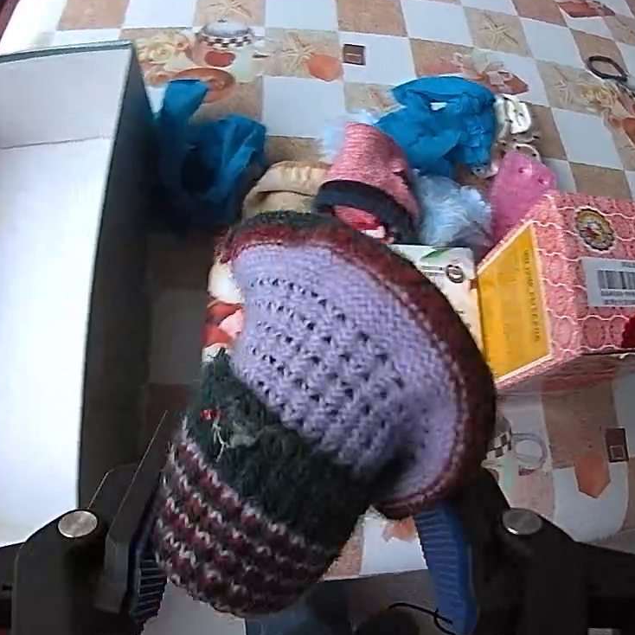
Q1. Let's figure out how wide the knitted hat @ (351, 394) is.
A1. 4.6 centimeters

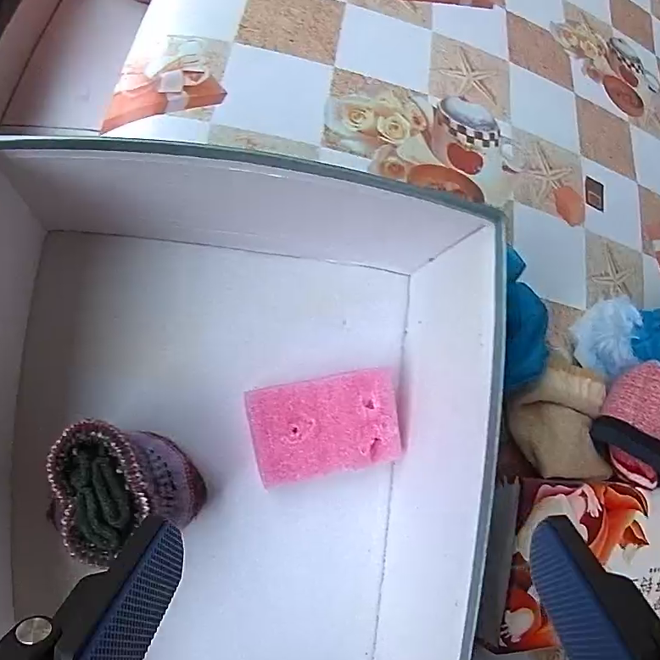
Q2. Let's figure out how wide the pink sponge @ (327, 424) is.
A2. 4.5 centimeters

